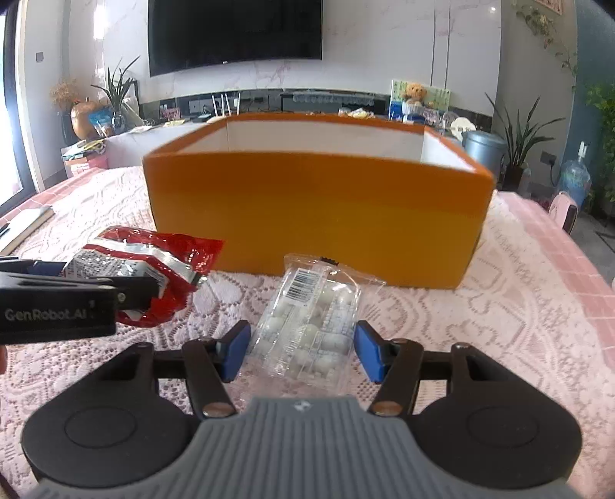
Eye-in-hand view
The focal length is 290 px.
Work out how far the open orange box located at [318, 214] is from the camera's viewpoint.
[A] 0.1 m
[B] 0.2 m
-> [B] 0.2 m
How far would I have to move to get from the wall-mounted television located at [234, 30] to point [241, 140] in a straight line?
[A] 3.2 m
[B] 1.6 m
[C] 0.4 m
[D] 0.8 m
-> [B] 1.6 m
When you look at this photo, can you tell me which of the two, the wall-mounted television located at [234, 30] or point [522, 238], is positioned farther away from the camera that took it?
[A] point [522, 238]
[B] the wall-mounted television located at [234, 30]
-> [B] the wall-mounted television located at [234, 30]
